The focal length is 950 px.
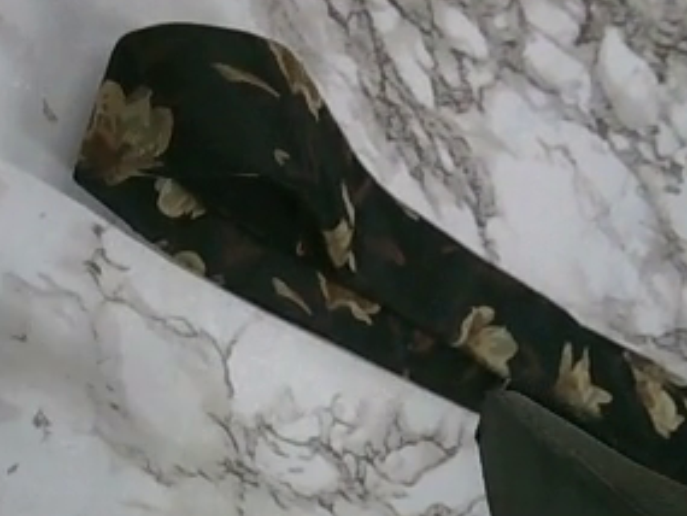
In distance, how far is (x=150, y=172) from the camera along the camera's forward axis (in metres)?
0.227

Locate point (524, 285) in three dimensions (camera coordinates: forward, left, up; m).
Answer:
(0.319, -0.059, -0.009)

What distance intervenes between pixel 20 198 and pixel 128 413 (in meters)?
0.067

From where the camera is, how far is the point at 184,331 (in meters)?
0.267

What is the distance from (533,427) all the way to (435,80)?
0.627 ft

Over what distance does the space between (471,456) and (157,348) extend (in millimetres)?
124

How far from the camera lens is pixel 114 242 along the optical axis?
0.830ft

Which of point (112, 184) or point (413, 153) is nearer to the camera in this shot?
point (112, 184)

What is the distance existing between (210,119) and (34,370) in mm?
86

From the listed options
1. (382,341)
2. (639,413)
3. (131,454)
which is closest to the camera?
(131,454)

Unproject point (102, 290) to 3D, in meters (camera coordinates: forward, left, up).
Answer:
(0.252, 0.066, -0.009)

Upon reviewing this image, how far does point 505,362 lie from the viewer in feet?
1.023

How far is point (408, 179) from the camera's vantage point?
0.302 metres

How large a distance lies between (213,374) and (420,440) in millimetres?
81

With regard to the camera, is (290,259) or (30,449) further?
(290,259)

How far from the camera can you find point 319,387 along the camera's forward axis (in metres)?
0.293

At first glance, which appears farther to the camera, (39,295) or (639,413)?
(639,413)

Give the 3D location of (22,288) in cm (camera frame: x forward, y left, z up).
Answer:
(24.1, 8.4, -0.8)

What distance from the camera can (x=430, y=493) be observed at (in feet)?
1.054

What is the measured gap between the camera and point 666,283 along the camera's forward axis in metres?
0.370

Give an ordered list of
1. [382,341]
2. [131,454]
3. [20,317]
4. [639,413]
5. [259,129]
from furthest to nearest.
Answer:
[639,413]
[382,341]
[131,454]
[20,317]
[259,129]

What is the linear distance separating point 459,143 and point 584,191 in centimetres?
5.8

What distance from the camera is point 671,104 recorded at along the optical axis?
360 mm
